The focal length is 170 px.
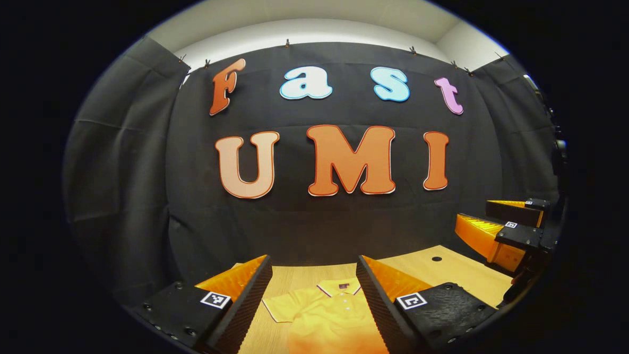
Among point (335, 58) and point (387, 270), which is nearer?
point (387, 270)

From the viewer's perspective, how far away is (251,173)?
0.673 metres

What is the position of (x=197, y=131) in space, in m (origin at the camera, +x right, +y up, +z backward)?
(-0.580, 0.262, -0.670)

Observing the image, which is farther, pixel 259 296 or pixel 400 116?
pixel 400 116

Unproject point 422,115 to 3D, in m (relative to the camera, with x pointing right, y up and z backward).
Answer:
(0.528, 0.350, -0.659)

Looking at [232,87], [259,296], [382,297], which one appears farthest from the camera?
[232,87]

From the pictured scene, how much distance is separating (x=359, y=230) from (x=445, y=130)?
2.406 ft

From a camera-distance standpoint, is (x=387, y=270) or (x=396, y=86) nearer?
(x=387, y=270)

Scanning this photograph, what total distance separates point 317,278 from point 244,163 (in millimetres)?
639

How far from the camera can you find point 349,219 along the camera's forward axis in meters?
0.691

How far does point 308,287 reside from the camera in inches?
20.67

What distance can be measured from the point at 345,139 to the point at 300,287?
0.692 metres

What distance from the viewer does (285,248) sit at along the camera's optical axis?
69.3cm

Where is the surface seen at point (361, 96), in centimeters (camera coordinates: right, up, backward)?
(20.6, 40.9, -65.7)

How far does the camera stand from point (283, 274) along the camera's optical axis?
0.643m

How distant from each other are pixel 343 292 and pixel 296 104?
2.815ft

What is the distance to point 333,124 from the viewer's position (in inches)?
25.68

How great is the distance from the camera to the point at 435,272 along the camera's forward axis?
1.572 feet

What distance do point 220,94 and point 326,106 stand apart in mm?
541

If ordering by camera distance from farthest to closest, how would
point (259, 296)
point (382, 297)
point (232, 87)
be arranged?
point (232, 87)
point (259, 296)
point (382, 297)

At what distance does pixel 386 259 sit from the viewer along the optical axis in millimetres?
707

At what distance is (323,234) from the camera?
0.693 meters

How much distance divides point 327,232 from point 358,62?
96.1 cm
